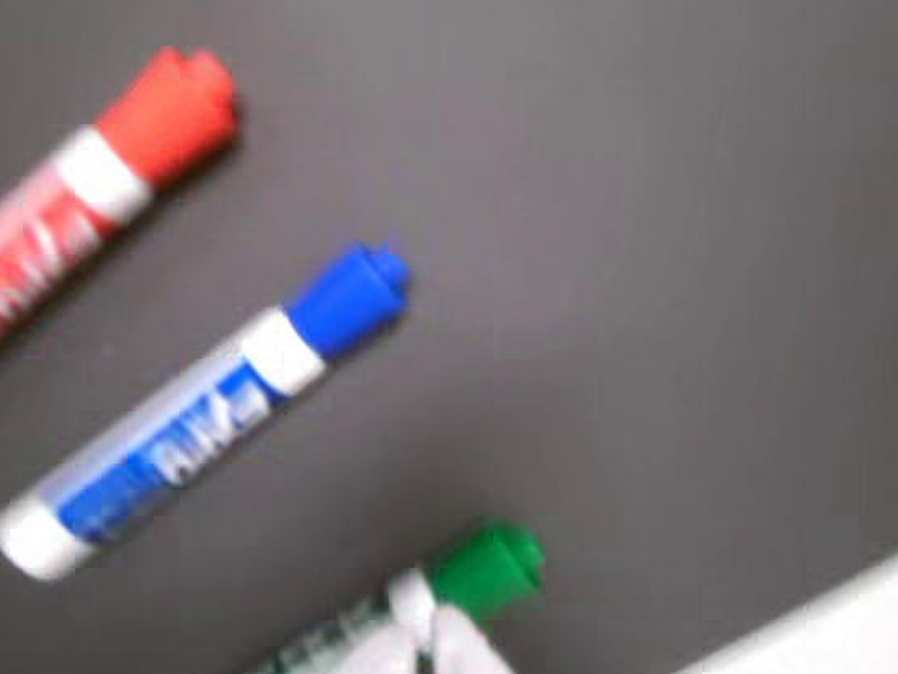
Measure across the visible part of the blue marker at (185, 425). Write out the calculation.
Real span ≈ 12.7 cm
Opposite edges: (10, 562), (399, 259)
Apparent span = sqrt((399 - 10)^2 + (562 - 259)^2) = 493 px
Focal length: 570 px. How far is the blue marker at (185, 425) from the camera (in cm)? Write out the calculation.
Depth = focal length * real span / apparent span = 570 * 12.7 / 493 = 14.7 cm
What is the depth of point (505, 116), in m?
0.134
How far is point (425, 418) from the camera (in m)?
0.152
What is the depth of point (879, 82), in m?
0.125
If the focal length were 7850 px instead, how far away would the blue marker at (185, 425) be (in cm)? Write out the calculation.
Depth = focal length * real span / apparent span = 7850 * 12.7 / 493 = 202.2 cm
